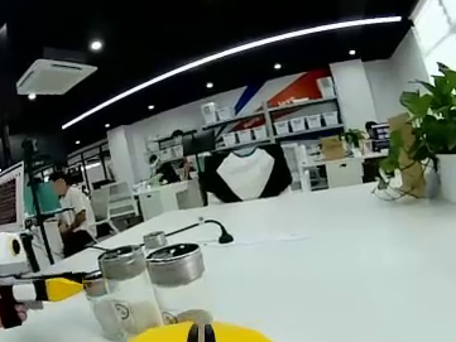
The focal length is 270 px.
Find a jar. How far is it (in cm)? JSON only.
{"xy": [176, 269], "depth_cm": 23.2}
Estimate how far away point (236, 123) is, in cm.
516.1
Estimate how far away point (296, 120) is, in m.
4.59
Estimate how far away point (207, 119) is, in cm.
523.8
